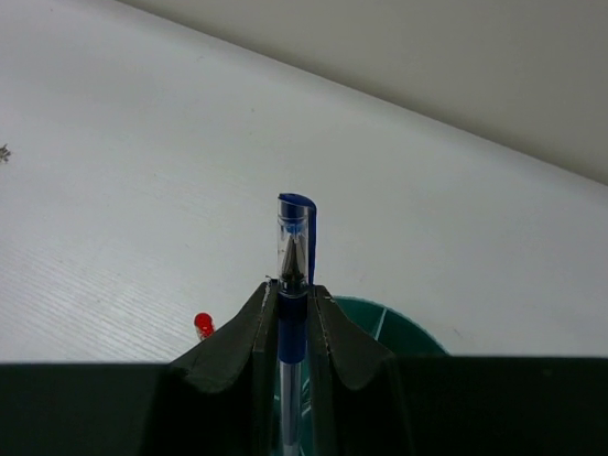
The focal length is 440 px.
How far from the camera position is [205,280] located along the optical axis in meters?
0.352

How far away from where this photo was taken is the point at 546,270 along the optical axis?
0.406m

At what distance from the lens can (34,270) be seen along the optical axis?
13.20 inches

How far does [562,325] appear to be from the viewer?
1.236 feet

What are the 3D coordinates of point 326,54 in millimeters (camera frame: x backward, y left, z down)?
(-490, -25, -195)

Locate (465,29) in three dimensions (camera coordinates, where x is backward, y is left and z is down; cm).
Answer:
(-41.5, -15.3, -18.8)

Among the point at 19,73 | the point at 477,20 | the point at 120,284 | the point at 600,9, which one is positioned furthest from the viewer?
the point at 19,73

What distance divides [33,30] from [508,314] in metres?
0.583

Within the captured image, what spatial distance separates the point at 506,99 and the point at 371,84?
0.143m

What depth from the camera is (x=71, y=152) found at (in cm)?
40.2

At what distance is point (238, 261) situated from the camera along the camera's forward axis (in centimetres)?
36.5

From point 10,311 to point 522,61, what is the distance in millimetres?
494

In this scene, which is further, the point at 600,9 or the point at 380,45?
the point at 380,45

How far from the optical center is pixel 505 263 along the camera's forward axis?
40.3 centimetres

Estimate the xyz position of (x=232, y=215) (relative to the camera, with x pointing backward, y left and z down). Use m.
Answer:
(-0.390, 0.064, -0.011)

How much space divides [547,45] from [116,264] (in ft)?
1.398

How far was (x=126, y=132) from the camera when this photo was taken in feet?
1.394

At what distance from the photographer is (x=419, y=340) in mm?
255

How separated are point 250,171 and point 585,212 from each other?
1.137 ft

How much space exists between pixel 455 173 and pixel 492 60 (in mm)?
114

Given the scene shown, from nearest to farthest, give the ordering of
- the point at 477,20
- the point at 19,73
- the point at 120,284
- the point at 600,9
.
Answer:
the point at 120,284 < the point at 600,9 < the point at 477,20 < the point at 19,73

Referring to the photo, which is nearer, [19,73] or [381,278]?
[381,278]

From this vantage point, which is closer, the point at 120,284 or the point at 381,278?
the point at 120,284
